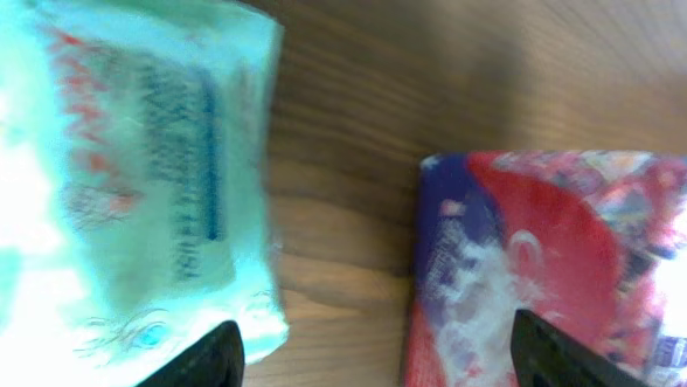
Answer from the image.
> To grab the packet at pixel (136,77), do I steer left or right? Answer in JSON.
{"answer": "left"}
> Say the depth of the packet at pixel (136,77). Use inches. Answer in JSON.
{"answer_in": 3.7}
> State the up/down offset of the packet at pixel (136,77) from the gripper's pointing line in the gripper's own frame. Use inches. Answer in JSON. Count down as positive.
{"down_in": -2.4}
